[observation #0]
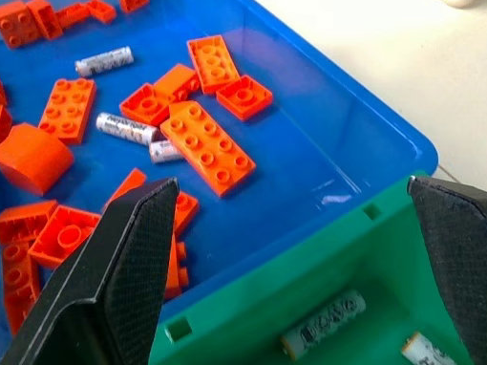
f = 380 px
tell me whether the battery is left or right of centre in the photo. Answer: right
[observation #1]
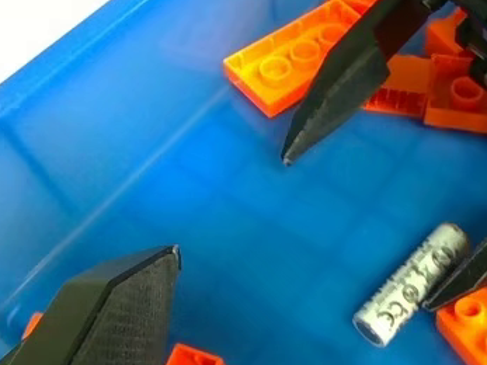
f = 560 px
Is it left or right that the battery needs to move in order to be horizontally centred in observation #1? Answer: left
